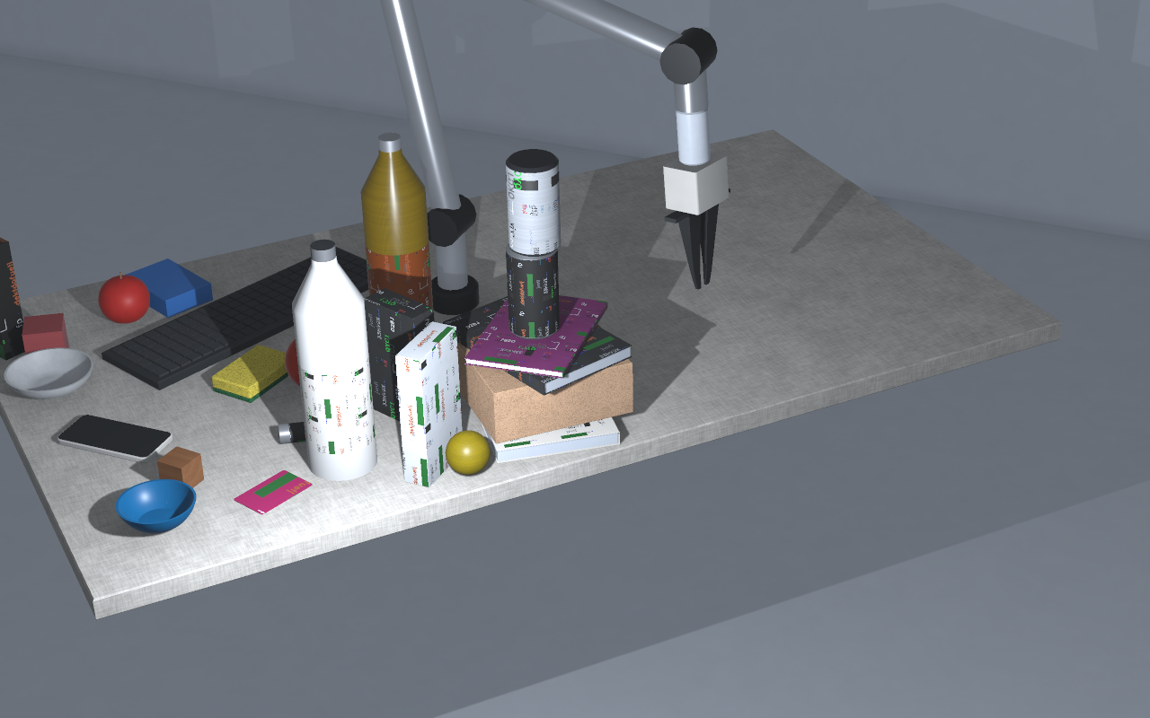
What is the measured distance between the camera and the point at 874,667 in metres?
3.62

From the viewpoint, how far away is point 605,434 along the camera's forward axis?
2.54 m

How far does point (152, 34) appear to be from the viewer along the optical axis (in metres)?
6.13

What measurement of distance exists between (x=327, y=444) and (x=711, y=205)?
0.60 metres

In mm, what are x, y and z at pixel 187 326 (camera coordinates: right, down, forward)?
(-554, -47, 2815)

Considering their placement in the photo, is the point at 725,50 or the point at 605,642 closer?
the point at 605,642

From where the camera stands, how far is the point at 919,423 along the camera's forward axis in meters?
4.35

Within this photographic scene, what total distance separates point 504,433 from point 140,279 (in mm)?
712

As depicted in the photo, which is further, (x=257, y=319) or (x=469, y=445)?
(x=257, y=319)

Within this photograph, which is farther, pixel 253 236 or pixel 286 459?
pixel 253 236

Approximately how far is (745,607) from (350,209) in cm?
202.9

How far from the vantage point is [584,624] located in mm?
3753

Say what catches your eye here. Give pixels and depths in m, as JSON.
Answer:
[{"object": "can", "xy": [533, 294], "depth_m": 2.508}, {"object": "phone", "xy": [115, 438], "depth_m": 2.571}]

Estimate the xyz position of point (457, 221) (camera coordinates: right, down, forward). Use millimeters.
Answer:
(-166, -195, 2787)

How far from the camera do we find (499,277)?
2.96m

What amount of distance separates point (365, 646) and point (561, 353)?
1366mm

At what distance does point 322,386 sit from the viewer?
242.0 cm

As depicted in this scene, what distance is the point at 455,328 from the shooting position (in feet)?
8.03
